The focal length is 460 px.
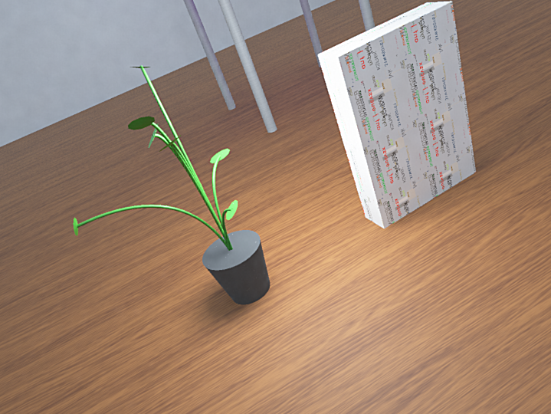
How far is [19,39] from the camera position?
7.727 ft

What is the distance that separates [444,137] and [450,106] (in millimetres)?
49

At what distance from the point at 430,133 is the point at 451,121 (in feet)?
0.147

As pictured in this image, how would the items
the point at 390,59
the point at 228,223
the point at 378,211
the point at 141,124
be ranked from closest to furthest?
1. the point at 141,124
2. the point at 390,59
3. the point at 378,211
4. the point at 228,223

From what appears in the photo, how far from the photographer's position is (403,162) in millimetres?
707

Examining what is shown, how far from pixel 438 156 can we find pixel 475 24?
100.5 centimetres

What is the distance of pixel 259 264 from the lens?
0.674 meters

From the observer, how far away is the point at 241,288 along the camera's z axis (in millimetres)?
674

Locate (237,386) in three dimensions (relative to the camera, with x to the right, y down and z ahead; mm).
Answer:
(-47, 224, 572)

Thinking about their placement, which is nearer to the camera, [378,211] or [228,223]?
[378,211]

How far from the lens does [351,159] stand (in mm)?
719

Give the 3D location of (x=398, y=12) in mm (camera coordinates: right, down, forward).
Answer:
(548, -862, 2011)

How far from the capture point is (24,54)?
2.387 metres

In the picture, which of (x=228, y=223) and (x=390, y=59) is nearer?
(x=390, y=59)

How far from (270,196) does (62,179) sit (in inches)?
37.73

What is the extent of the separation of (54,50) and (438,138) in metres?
2.334

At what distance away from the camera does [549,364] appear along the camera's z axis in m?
0.457

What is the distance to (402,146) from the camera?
696 millimetres

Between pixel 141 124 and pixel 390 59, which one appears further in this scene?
pixel 390 59

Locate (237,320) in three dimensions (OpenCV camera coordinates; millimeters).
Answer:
(-56, 168, 675)

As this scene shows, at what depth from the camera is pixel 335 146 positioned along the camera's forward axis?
1.064 metres

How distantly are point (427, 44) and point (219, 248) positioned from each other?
16.86 inches

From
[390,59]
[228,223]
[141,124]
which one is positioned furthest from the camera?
[228,223]
